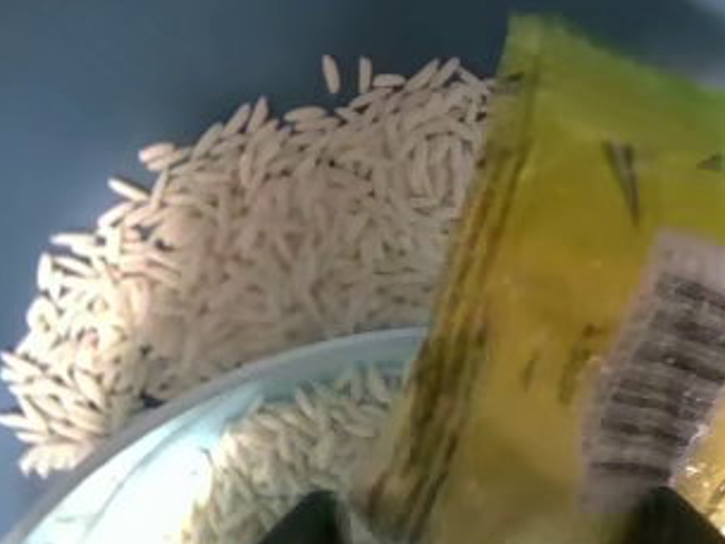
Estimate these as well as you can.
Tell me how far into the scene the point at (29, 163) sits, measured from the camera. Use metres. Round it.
0.12 m

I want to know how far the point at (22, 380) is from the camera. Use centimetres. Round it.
13 cm

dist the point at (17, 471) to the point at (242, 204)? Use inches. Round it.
2 in

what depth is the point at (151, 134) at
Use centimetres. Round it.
12 cm

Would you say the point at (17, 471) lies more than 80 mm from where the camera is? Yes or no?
yes

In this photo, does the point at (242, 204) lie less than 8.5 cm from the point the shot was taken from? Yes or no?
no

